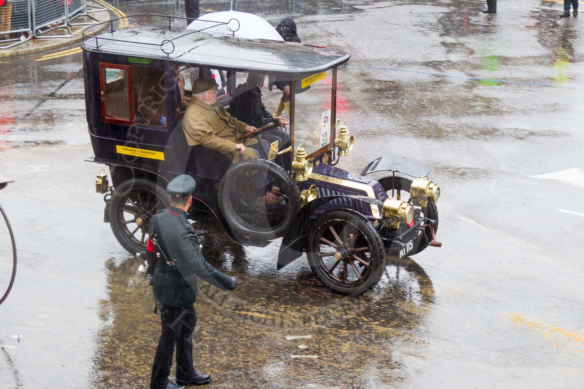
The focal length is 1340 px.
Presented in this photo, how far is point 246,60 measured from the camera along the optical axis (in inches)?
513

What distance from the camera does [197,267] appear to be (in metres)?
9.85

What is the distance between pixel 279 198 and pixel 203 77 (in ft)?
5.68

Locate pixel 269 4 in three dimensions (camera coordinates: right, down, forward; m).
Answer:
(-0.73, -6.20, 43.84)

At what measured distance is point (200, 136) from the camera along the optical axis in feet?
44.2

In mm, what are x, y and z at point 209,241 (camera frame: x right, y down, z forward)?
(-969, 551, 15727)

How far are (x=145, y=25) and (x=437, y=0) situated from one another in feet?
104

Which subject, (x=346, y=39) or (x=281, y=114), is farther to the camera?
(x=346, y=39)

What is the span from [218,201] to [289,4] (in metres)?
31.1

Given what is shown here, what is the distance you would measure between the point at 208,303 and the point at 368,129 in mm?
10397

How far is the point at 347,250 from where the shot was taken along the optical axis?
12.8 meters

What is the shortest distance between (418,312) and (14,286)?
13.2ft

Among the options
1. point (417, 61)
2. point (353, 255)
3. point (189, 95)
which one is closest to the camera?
point (353, 255)

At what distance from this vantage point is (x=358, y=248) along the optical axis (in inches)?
506

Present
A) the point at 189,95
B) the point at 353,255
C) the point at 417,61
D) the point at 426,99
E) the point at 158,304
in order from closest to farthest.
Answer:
the point at 158,304 < the point at 353,255 < the point at 189,95 < the point at 426,99 < the point at 417,61

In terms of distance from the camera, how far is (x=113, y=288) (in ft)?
44.3

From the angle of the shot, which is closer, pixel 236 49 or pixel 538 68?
pixel 236 49

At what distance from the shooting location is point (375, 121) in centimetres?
2384

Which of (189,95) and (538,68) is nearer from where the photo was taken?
(189,95)

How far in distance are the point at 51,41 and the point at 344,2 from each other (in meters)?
14.4

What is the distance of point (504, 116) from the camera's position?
961 inches

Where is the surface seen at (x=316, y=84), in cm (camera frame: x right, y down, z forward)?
(25, -113, 1375)

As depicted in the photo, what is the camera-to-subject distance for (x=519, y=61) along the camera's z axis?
31.9 meters
